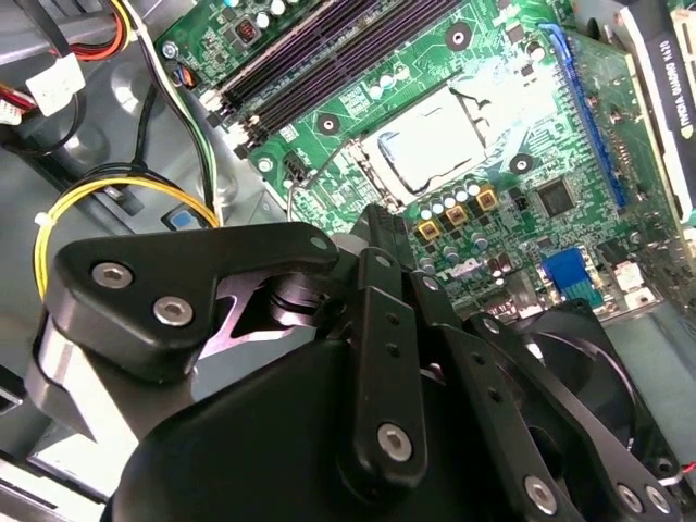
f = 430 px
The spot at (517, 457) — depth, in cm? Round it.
7 cm.

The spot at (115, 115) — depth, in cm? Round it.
25 cm.

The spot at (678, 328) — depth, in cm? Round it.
21 cm.

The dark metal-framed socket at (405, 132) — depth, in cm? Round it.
22 cm.

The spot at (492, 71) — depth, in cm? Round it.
21 cm.

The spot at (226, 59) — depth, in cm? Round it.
21 cm.

